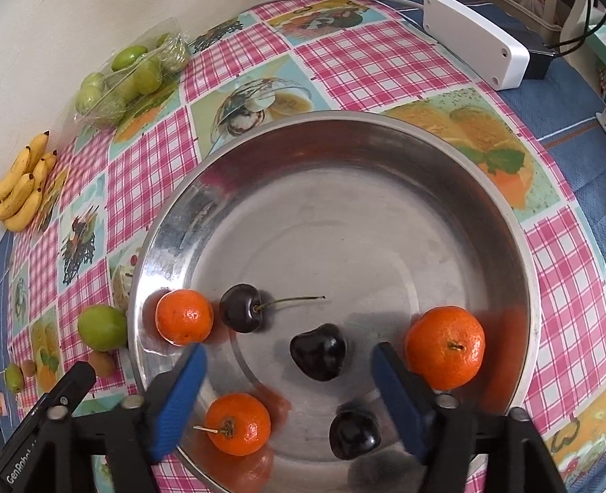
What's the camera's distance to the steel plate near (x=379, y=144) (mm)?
155 millimeters
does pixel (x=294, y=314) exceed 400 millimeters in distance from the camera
no
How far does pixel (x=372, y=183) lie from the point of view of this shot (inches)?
6.6 inches
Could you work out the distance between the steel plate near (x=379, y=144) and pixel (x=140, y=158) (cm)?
24.3 centimeters
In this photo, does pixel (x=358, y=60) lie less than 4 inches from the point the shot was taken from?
no
